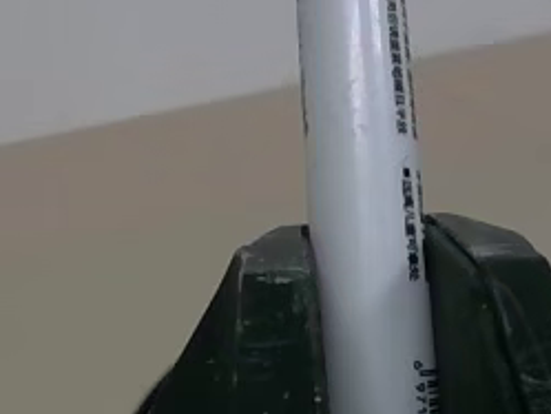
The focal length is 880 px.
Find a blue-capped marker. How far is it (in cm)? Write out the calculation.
Pixel: (352, 129)
Edge pixels: (308, 198), (421, 190)
Apparent size = √((421 − 308)² + (198 − 190)²) = 113 px
Physical size ≈ 1.2 cm
Distance = focal length × physical size ÷ apparent size = 880 × 1.2 ÷ 113 = 9.3 cm
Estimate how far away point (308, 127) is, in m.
0.101
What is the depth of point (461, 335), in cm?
7.9
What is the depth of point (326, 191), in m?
0.094
